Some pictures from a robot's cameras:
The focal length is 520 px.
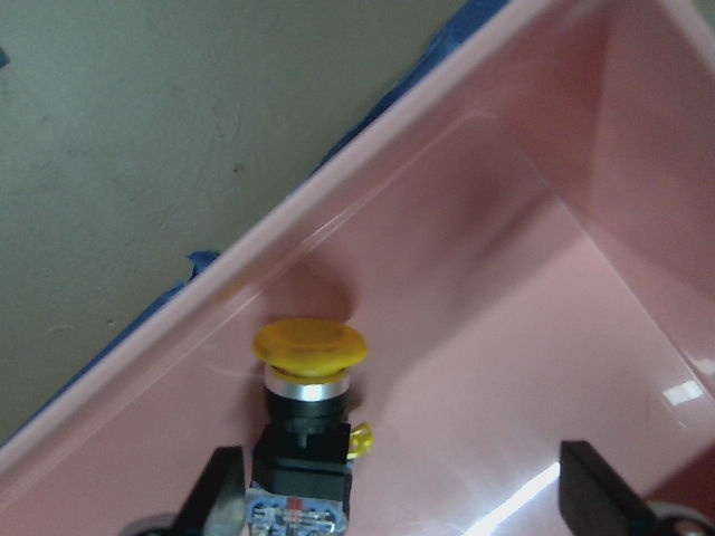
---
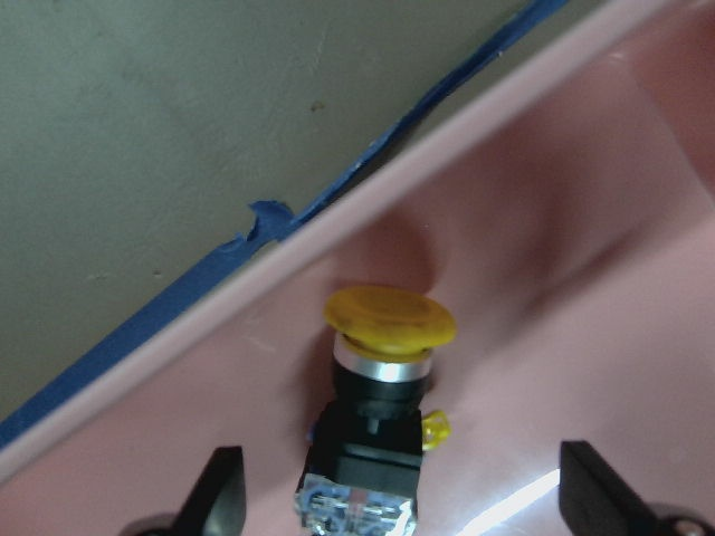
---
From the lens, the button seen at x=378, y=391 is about 0.145 metres away.
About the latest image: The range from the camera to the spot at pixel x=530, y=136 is 0.156 metres.
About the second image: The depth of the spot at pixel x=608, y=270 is 0.163 metres.
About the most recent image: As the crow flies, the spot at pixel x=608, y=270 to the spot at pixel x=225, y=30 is 0.140 metres.
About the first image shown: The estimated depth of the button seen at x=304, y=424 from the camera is 0.169 metres.
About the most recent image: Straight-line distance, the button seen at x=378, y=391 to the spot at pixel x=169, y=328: 0.083 metres.
